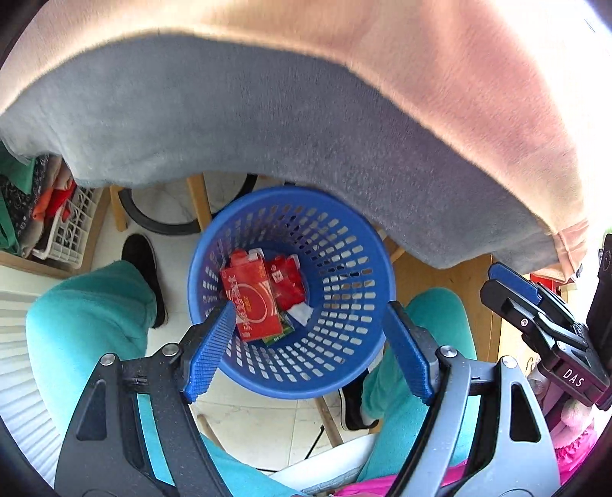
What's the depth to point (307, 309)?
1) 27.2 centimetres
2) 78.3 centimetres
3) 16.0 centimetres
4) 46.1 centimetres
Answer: 4
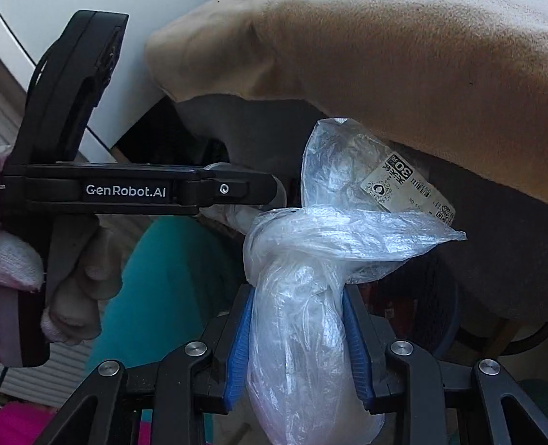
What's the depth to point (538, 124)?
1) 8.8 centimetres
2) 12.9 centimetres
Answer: 1
